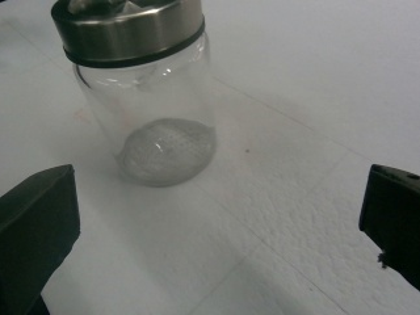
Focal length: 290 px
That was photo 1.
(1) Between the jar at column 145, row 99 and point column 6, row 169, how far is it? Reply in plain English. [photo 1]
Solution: Looks like 149 millimeters.
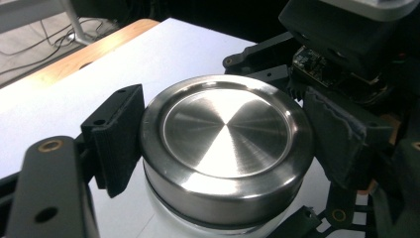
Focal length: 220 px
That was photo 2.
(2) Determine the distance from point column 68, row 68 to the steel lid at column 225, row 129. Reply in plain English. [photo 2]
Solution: Approximately 465 millimeters.
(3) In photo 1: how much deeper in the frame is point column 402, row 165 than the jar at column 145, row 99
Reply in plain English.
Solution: 49 millimeters more distance.
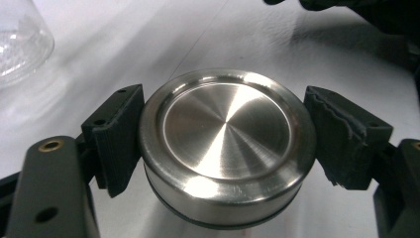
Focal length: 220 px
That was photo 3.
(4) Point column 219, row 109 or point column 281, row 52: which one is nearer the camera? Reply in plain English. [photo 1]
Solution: Looks like point column 219, row 109.
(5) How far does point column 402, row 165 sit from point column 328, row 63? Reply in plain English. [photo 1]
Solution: Approximately 121 millimeters.
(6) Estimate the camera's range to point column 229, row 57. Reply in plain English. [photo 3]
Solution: It's roughly 201 millimeters from the lens.
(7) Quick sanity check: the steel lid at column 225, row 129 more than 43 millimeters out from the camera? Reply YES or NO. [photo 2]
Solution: YES
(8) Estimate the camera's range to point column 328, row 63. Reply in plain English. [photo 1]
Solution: Point column 328, row 63 sits about 267 millimeters away.
